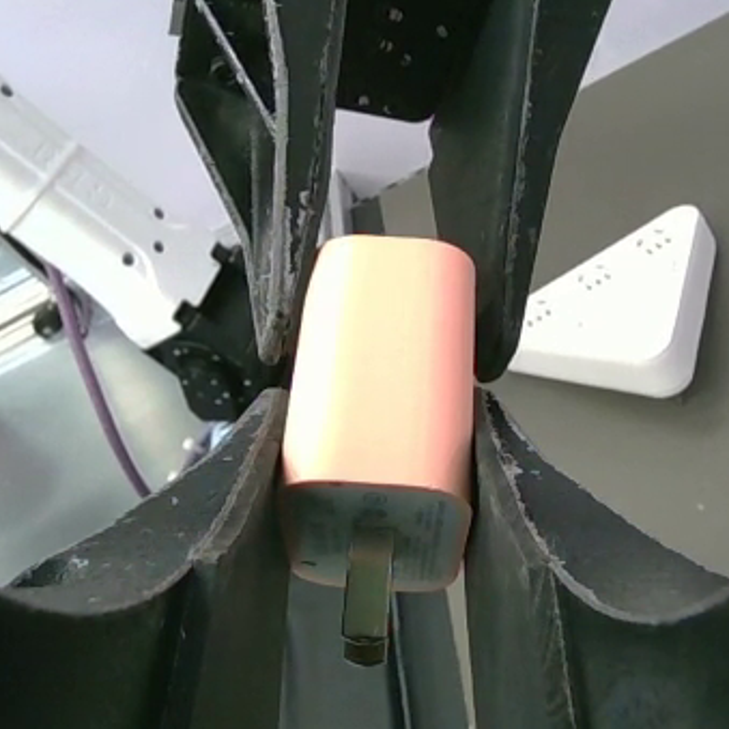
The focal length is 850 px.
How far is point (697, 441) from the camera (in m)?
0.446
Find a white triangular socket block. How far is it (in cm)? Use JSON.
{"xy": [616, 323], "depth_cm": 47.1}
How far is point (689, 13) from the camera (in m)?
0.765
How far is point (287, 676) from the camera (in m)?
0.048
